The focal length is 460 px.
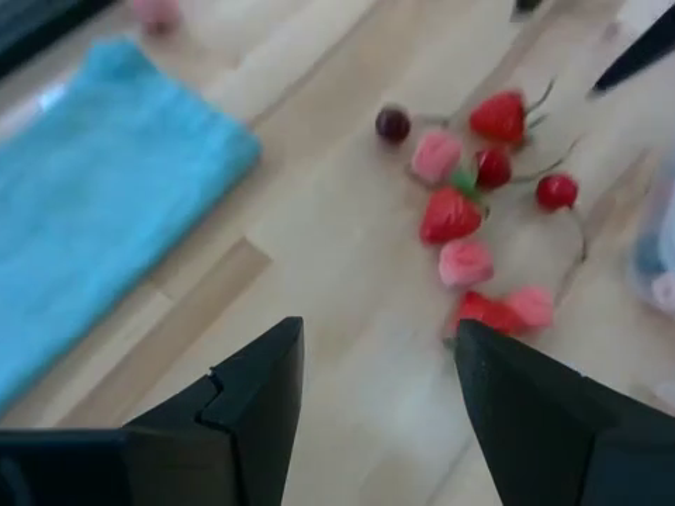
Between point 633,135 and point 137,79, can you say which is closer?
point 137,79

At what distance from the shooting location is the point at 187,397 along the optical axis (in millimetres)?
67

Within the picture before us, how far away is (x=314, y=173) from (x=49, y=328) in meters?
0.168

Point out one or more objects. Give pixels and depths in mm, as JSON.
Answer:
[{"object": "cloth", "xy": [41, 241], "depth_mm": 248}]

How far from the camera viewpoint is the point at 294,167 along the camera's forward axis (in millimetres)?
286

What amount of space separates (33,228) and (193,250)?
0.284 ft

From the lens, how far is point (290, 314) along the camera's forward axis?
254 millimetres

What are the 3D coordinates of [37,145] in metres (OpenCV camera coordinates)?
(-0.175, -0.063, 0.265)

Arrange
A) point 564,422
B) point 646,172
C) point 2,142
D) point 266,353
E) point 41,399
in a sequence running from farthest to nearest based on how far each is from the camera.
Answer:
point 646,172 → point 2,142 → point 41,399 → point 266,353 → point 564,422

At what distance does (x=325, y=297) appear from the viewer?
25.9 centimetres

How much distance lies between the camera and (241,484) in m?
0.062

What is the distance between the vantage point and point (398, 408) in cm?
24.1

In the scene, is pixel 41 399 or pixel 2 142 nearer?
pixel 41 399

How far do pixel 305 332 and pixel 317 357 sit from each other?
0.015 meters

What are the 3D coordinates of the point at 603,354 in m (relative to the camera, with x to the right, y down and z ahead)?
(0.154, 0.059, 0.259)

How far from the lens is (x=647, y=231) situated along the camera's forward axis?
287mm

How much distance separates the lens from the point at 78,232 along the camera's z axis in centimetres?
25.1
